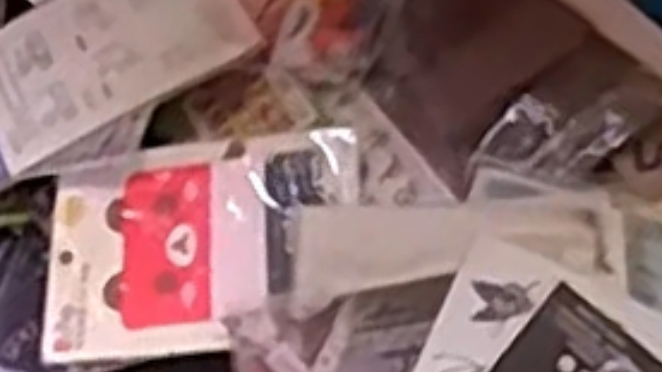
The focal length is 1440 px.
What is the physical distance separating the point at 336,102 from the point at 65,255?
0.179 m

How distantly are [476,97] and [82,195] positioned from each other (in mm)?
232

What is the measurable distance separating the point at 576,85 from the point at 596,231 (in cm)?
9.1

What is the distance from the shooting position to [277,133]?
0.839 metres

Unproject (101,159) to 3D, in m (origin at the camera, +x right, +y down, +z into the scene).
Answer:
(-0.132, -0.015, 0.832)

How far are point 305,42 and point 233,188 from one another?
11.4 cm

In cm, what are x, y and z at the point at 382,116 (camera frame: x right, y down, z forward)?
(3.0, -4.0, 82.7)

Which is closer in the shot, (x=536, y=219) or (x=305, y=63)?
(x=536, y=219)

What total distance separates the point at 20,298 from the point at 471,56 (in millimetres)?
292

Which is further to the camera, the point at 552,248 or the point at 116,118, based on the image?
the point at 116,118

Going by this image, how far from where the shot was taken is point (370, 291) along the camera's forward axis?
29.57 inches

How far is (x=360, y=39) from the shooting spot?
85.8 centimetres

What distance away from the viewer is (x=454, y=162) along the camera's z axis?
0.778 m

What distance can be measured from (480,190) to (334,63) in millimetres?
142

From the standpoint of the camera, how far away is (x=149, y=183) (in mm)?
821

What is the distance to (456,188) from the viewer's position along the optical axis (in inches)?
30.37

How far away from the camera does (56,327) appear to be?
80.5 cm

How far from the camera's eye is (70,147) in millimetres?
839

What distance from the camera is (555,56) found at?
785 mm

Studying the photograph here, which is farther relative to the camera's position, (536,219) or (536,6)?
(536,6)

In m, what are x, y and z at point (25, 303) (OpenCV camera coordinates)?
(-0.174, 0.067, 0.827)
